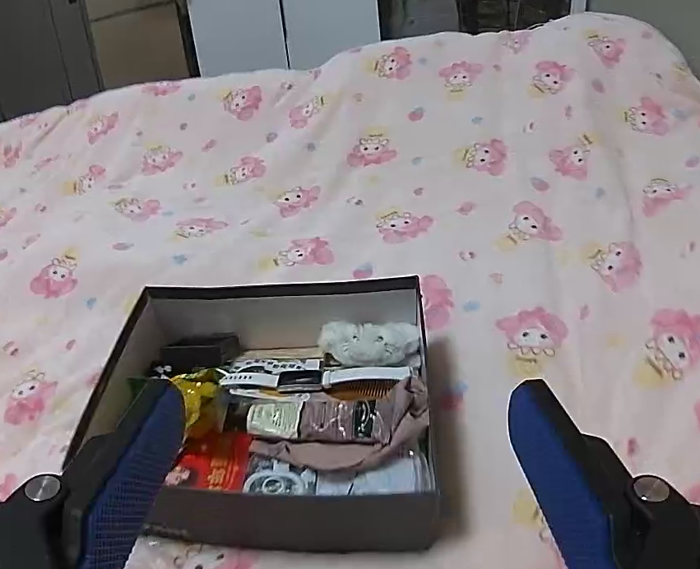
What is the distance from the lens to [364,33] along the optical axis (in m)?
1.859

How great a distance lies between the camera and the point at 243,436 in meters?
0.440

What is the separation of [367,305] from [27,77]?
9.389 feet

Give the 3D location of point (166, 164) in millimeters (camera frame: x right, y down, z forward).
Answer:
(-364, -234, 940)

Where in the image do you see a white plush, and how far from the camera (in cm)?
(369, 340), 49.7 cm

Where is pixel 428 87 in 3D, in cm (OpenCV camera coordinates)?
(15.1, -37.6, 91.3)

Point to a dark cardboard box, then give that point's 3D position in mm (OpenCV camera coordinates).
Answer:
(295,521), at (-40, 177, 347)

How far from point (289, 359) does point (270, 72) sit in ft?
2.517

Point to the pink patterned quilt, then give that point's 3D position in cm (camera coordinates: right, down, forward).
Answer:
(600, 221), at (33.2, -7.9, 61.2)

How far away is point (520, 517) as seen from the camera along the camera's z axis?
0.377 metres

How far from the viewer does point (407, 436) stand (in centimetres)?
40.3

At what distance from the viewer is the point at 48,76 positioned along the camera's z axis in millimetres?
2323

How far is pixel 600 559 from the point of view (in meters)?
0.069

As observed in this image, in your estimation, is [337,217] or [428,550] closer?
[428,550]

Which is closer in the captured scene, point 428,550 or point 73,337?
point 428,550

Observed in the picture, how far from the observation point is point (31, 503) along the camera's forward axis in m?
0.069

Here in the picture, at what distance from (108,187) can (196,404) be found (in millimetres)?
649

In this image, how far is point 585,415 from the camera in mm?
432

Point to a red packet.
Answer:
(213, 468)

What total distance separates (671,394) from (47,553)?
47.5 centimetres
